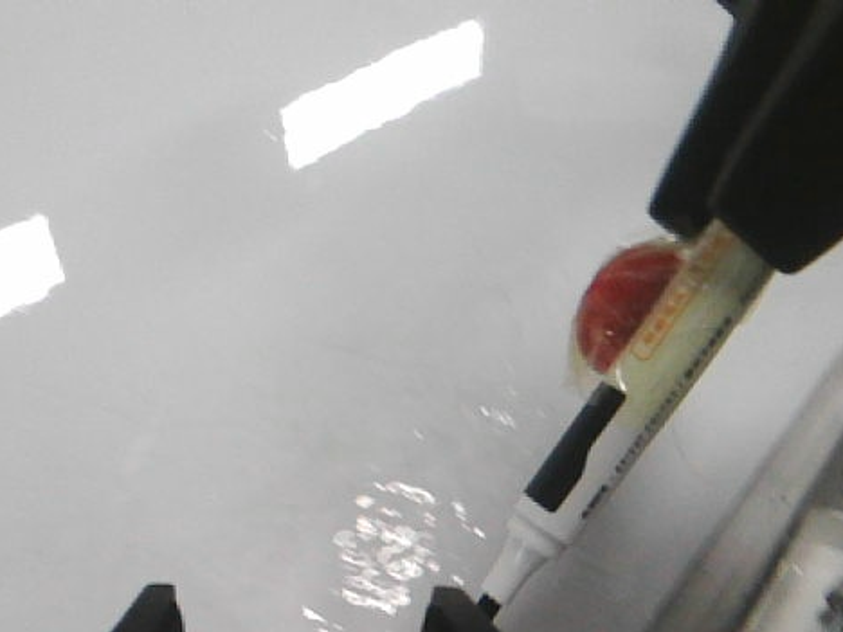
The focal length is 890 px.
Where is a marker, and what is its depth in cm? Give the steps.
Pixel: (721, 278)
Edges: (585, 404), (646, 446)
Span in the image = √((646 − 585)² + (446 − 404)²) = 74 px
Physical span ≈ 1.4 cm
Depth = focal length × physical span ÷ span in the image = 890 × 1.4 ÷ 74 = 16.8 cm
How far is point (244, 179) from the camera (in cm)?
30.5
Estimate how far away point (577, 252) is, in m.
0.368
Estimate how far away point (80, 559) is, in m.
0.222
